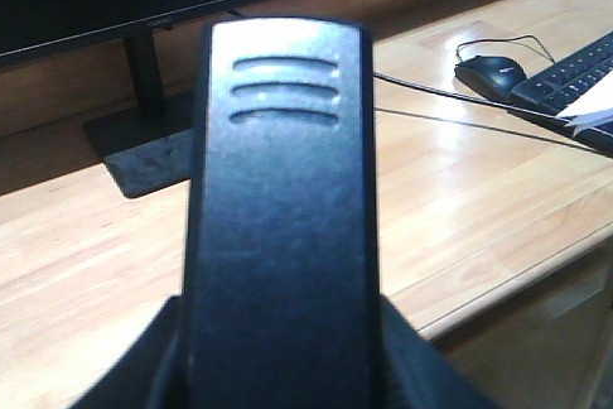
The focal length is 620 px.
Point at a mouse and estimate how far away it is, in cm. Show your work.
Pixel: (491, 76)
Endpoints: (477, 92), (500, 56)
Size in the image = sqrt((500 - 477)**2 + (92 - 56)**2) = 43 px
Physical size ~ 5.6 cm
Distance = focal length * physical size / size in the image = 620 * 5.6 / 43 = 80.7 cm
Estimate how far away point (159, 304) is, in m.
0.525
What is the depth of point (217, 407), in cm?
9.1
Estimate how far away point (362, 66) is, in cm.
11.6
